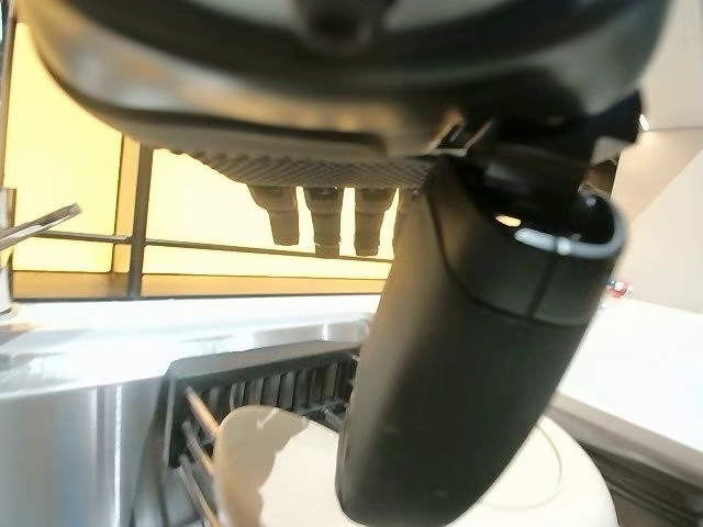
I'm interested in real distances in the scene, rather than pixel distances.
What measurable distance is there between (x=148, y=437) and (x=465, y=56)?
14.23 inches

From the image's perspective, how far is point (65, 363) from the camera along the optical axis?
0.26 m

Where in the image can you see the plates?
[276,473]

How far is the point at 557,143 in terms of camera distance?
53 mm

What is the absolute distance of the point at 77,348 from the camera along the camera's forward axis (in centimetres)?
26.4

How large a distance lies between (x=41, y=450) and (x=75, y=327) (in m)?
0.09

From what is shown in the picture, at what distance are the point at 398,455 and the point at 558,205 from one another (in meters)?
0.06

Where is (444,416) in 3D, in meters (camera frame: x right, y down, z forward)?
(0.015, 0.027, 0.065)

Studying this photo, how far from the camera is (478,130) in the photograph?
55 mm

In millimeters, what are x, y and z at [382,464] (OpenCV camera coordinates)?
(4, 43, 77)

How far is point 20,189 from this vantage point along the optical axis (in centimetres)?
32.3

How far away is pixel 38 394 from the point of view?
9.78 inches

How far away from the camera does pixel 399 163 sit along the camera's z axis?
6.9cm

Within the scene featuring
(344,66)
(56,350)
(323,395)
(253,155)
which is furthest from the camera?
(323,395)

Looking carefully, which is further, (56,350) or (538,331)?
(56,350)

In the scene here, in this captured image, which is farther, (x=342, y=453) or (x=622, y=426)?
(x=622, y=426)

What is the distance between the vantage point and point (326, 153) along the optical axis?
65 millimetres

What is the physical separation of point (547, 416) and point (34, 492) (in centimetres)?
43.2
